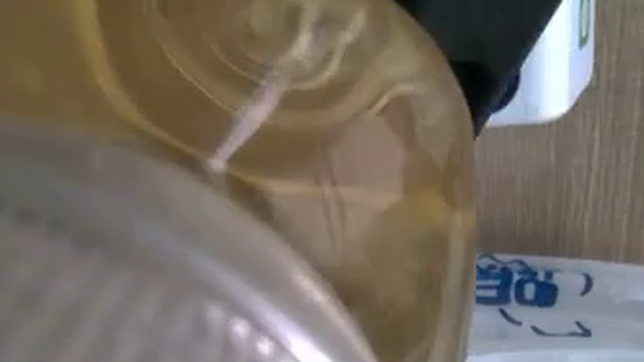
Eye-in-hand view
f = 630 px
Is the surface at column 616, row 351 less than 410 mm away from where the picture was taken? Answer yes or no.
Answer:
yes
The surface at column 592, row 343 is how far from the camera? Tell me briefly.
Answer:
236 mm.
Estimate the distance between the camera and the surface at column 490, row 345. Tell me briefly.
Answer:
241 mm, roughly.
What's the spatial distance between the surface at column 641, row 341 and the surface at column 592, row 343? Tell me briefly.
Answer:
Somewhere around 18 mm.
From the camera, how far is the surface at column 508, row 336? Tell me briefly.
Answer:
Close to 245 mm.
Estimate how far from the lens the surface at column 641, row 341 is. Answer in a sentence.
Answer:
The depth is 238 mm.
